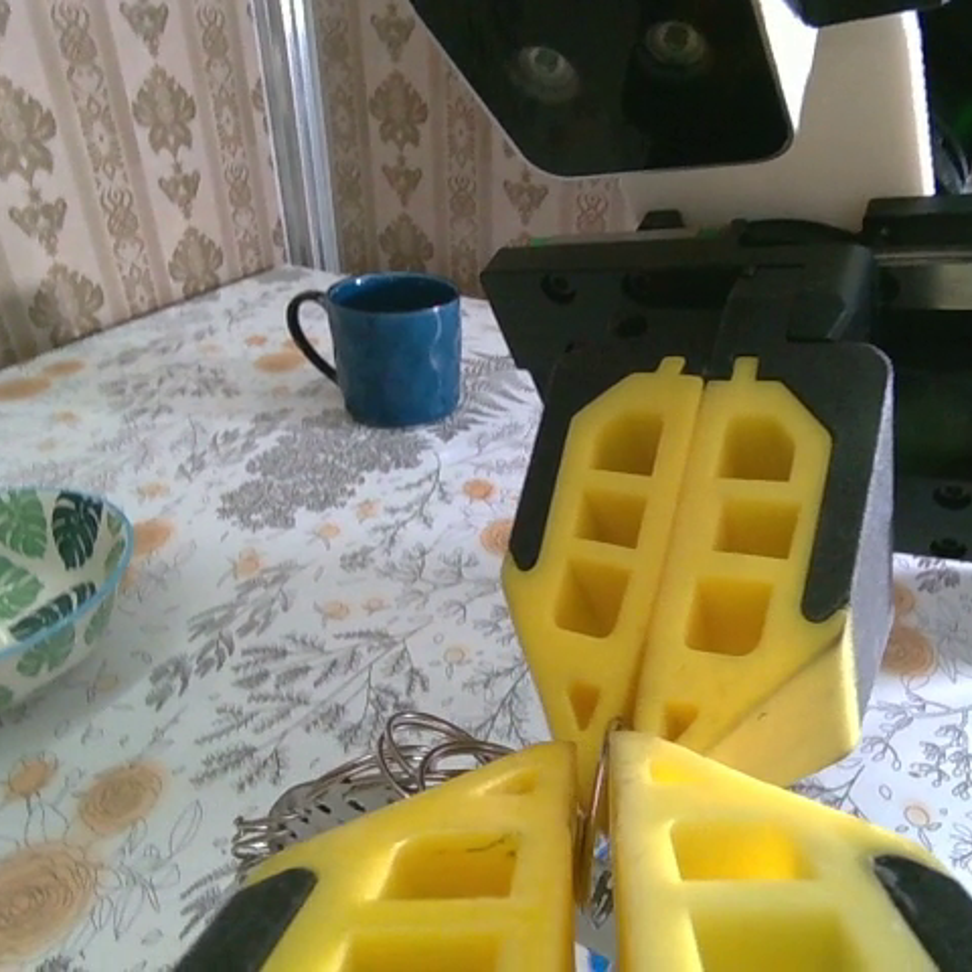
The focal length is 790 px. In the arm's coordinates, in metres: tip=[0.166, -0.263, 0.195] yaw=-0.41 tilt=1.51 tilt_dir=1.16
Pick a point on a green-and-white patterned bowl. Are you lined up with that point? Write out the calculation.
Green-and-white patterned bowl: pixel (5, 588)
Going straight down, the gripper lands: below the picture
Offset right in the picture ≈ -0.263 m
Offset up in the picture ≈ 0.224 m
Picture right, in the arm's axes = (cos(yaw), sin(yaw)) = (cos(-0.41), sin(-0.41)) = (0.917, -0.399)
Picture up, in the arm's axes = (-sin(yaw), cos(yaw)) = (0.399, 0.917)
Move = offset right * picture right + offset up * picture up = -0.263 * (0.917, -0.399) + 0.224 * (0.399, 0.917) = (-0.152, 0.310) m
Target = tip + move = (0.166, -0.263) + (-0.152, 0.310) = (0.014, 0.047) m
Distance to move = sqrt((-0.152)^2 + 0.310^2) = 0.345 m
Lined up (within 0.02 m)? 0.345 >= 0.02, so no
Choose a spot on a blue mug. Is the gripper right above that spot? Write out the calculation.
Blue mug: pixel (385, 349)
Going straight down, the gripper lands: below the picture
Offset right in the picture ≈ -0.125 m
Offset up in the picture ≈ 0.418 m
Picture right, in the arm's axes = (cos(yaw), sin(yaw)) = (cos(-0.41), sin(-0.41)) = (0.917, -0.399)
Picture up, in the arm's axes = (-sin(yaw), cos(yaw)) = (0.399, 0.917)
Move = offset right * picture right + offset up * picture up = -0.125 * (0.917, -0.399) + 0.418 * (0.399, 0.917) = (0.052, 0.433) m
Target = tip + move = (0.166, -0.263) + (0.052, 0.433) = (0.218, 0.170) m
Distance to move = sqrt(0.052^2 + 0.433^2) = 0.436 m
Lined up (within 0.02 m)? 0.436 >= 0.02, so no
